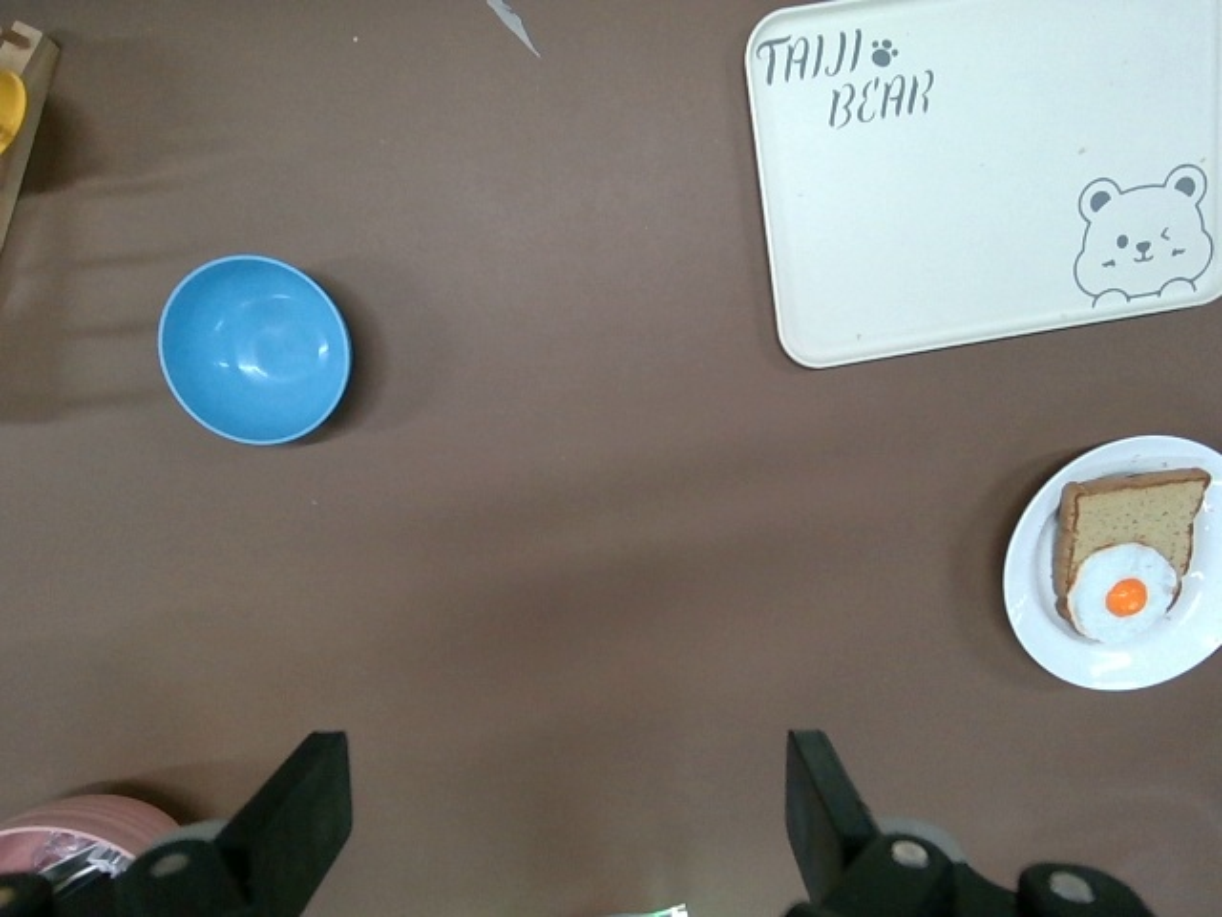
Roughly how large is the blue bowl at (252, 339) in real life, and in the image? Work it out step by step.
True size ≈ 13.5 cm
Edge pixels: (190, 414), (318, 285)
Apparent size = √((318 − 190)² + (414 − 285)²) = 182 px
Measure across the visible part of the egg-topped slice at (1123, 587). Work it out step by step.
True size ≈ 8.8 cm
Edge pixels: (1080, 631), (1158, 553)
Apparent size = √((1158 − 1080)² + (631 − 553)²) = 110 px
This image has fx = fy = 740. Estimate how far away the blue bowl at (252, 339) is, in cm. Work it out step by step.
Distance = focal length × true size / apparent size = 740 × 13.5 / 182 = 54.9 cm
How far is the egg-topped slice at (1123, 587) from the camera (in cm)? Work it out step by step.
Distance = focal length × true size / apparent size = 740 × 8.8 / 110 = 59.2 cm
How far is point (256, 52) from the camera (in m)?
0.538
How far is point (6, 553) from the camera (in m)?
0.602
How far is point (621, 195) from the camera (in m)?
0.567
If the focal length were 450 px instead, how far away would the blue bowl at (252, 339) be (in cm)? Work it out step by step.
Distance = focal length × true size / apparent size = 450 × 13.5 / 182 = 33.4 cm
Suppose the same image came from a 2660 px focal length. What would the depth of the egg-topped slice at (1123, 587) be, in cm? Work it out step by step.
Distance = focal length × true size / apparent size = 2660 × 8.8 / 110 = 212.8 cm
